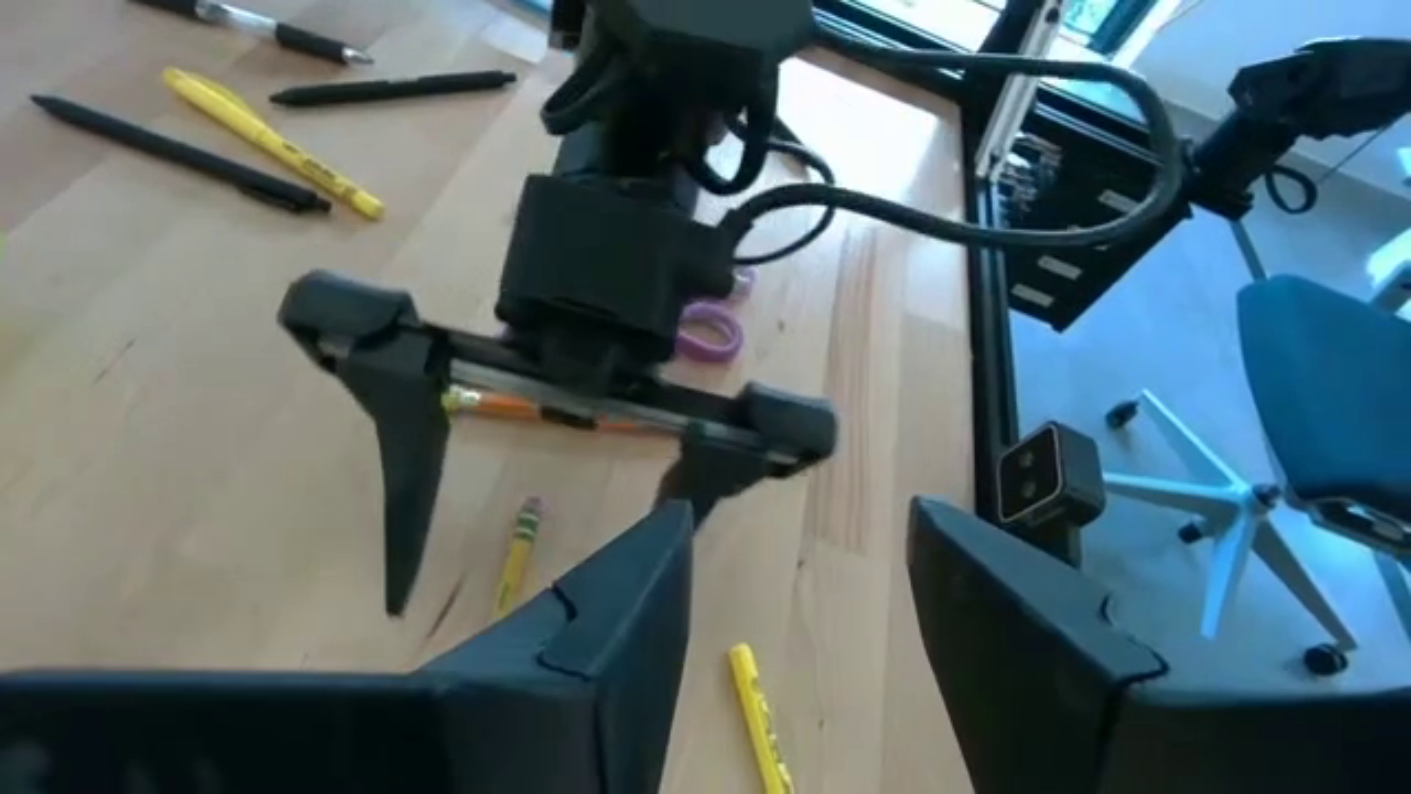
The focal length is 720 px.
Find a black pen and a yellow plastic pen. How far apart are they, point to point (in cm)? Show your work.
Black pen: pixel (281, 195), depth ≈ 35.9 cm
Yellow plastic pen: pixel (203, 91), depth ≈ 37.6 cm
Offset across the image ≈ 8.0 cm
Depth offset = 37.6 − 35.9 = 1.7 cm
Distance = √(offset across the image² + depth offset²) = √(8.0² + 1.7²) = 8.2 cm
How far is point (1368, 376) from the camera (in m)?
1.24
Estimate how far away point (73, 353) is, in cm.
28.7
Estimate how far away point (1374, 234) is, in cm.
307.1
